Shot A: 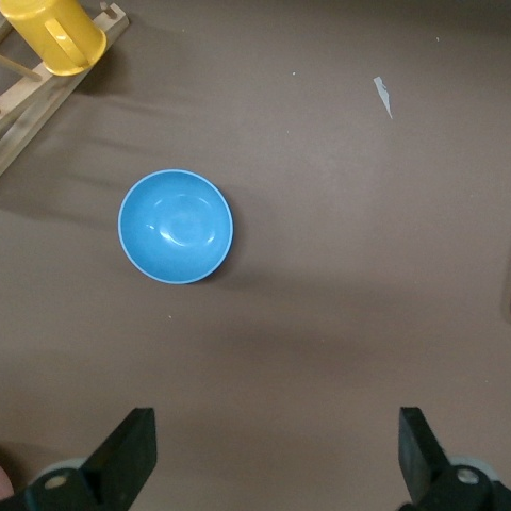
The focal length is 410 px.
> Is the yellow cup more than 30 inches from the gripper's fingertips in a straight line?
No.
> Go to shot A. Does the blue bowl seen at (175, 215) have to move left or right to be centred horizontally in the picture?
Right.
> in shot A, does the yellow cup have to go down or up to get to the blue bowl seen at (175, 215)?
Down.
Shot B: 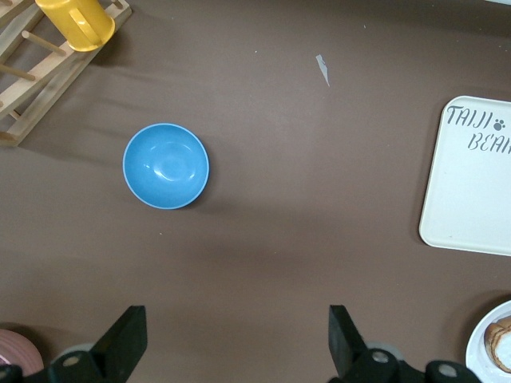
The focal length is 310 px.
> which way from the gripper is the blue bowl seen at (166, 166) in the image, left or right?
Left.
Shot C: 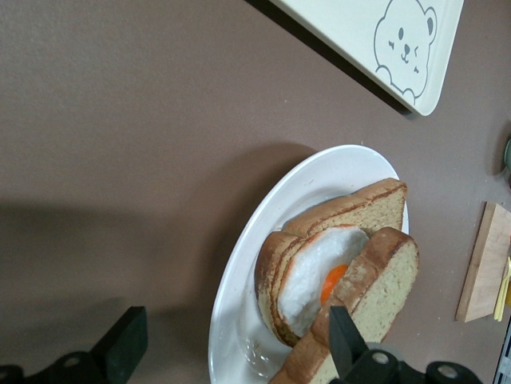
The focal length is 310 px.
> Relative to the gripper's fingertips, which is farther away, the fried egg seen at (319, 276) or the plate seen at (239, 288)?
The fried egg.
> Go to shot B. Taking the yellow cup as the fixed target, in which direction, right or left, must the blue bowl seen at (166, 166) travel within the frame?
Left.
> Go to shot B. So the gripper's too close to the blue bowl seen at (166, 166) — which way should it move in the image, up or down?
Down.
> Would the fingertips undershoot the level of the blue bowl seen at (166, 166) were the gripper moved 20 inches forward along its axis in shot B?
No.
